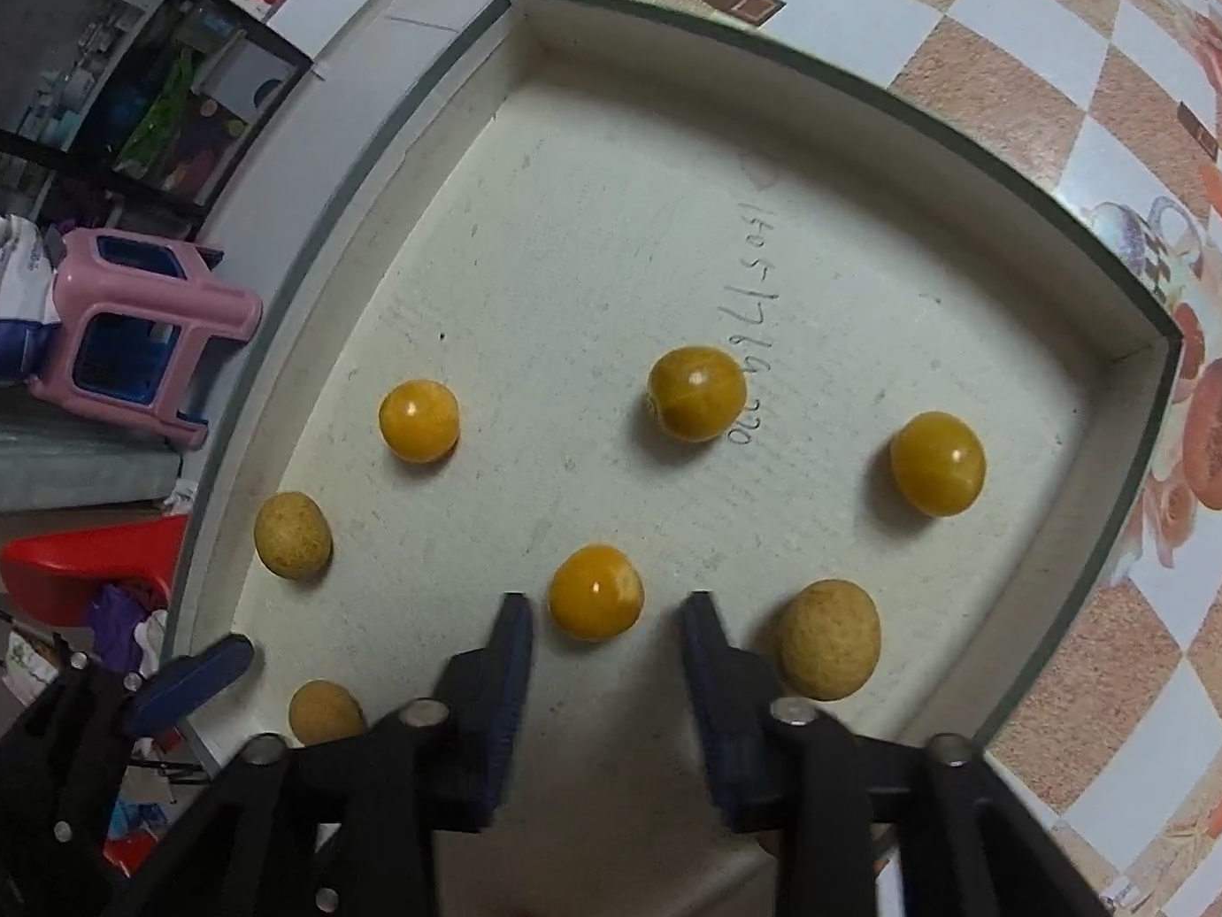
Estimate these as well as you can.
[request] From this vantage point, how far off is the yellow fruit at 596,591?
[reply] 12.1 cm.
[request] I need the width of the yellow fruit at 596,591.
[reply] 2.3 cm.
